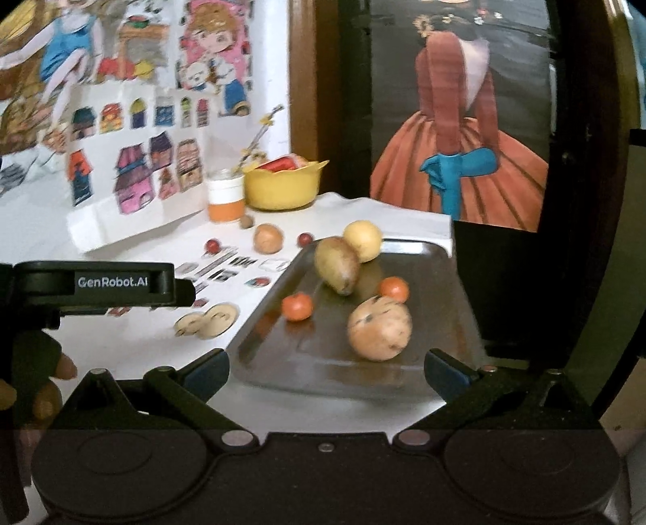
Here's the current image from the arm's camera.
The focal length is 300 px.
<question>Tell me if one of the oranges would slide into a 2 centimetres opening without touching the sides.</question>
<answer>no</answer>
